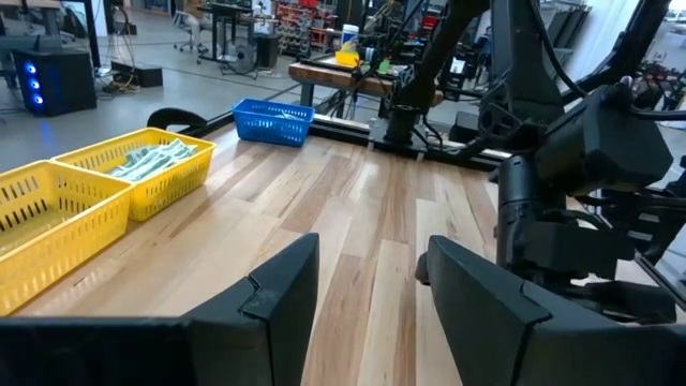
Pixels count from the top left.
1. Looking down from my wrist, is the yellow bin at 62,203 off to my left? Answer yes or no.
yes
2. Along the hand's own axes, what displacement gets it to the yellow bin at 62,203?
left 31.3 centimeters, down 7.7 centimeters, forward 24.5 centimeters
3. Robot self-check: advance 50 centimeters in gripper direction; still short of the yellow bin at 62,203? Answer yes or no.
no
